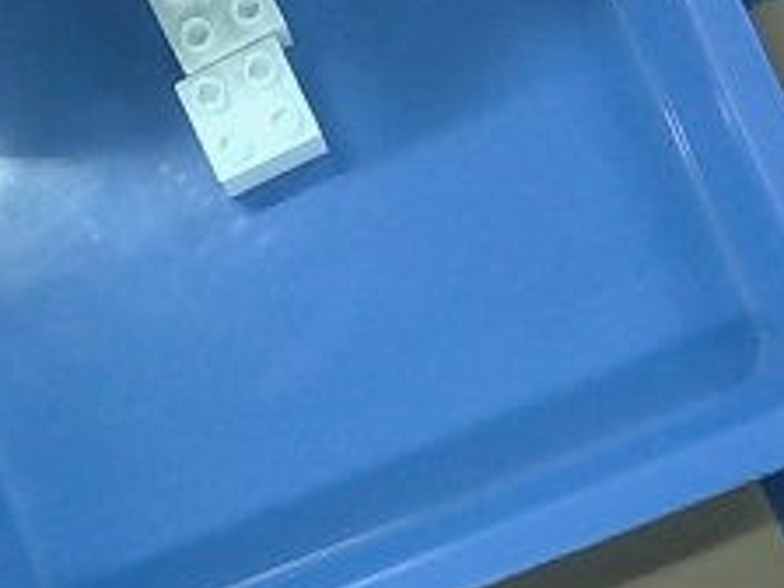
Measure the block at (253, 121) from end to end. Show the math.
Actual size: about 3.5 cm
Endpoints: (224, 62), (280, 174)
Size in pixels = sqrt((280 - 224)^2 + (174 - 62)^2) = 125 px
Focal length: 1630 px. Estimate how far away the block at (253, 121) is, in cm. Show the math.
Distance from the camera = focal length * actual size / size in pixels = 1630 * 3.5 / 125 = 45.6 cm
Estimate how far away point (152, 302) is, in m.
0.476
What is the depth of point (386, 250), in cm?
47.0
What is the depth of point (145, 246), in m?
0.478
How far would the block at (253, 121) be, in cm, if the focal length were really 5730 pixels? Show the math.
Distance from the camera = focal length * actual size / size in pixels = 5730 * 3.5 / 125 = 160.4 cm
